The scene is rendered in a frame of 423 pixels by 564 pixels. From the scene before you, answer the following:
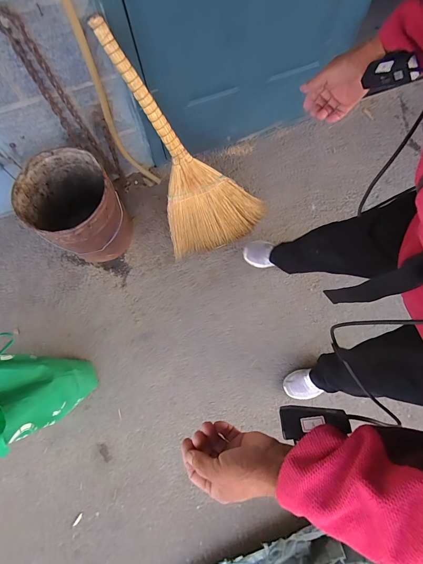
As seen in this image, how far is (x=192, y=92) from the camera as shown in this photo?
3.393 feet

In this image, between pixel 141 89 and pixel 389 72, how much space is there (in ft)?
2.173

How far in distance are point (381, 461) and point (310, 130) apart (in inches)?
53.48

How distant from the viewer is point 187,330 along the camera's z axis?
1.158 metres

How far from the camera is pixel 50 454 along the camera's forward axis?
1044 millimetres

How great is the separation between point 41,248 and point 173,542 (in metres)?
1.149

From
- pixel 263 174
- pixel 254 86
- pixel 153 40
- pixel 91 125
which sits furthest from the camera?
pixel 263 174

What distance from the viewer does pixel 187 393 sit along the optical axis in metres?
1.097

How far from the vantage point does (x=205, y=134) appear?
1.201 m

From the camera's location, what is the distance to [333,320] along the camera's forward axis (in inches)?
45.39

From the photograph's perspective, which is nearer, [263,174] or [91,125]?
[91,125]

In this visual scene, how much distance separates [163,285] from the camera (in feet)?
3.912

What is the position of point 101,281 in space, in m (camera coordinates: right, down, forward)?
(-0.432, -0.001, 1.184)

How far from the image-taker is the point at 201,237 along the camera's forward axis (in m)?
1.189

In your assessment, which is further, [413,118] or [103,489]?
[413,118]

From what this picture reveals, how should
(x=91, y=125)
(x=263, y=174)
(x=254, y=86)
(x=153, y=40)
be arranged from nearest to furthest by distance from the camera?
(x=153, y=40) → (x=91, y=125) → (x=254, y=86) → (x=263, y=174)

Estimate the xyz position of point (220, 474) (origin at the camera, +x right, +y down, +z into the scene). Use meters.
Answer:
(0.010, 0.210, 0.327)

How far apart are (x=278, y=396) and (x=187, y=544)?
550 millimetres

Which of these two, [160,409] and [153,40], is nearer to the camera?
[153,40]

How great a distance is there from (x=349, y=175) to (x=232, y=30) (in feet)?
2.316

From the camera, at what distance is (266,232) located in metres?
1.228

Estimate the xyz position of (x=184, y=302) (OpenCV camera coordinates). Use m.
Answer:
(-0.107, 0.082, 1.182)

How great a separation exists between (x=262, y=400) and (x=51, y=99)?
3.876ft
